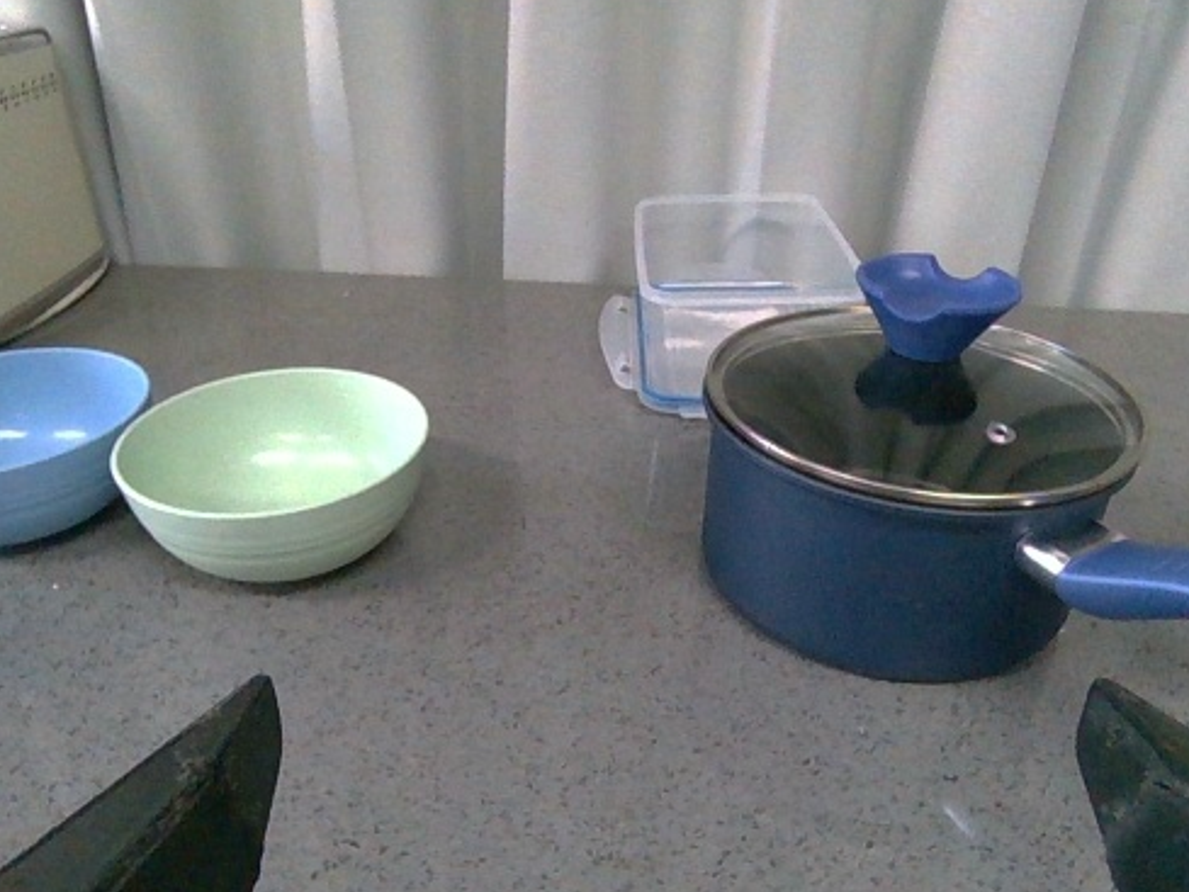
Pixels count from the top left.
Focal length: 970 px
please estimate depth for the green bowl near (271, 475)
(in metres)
0.483
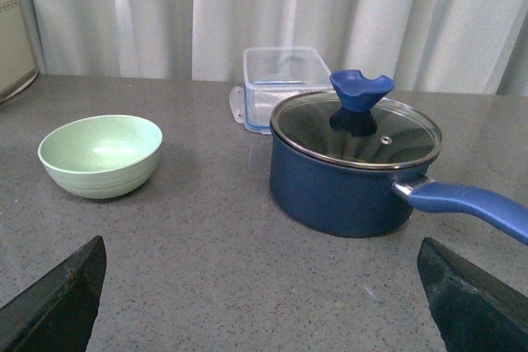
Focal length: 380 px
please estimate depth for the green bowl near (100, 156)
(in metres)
0.483
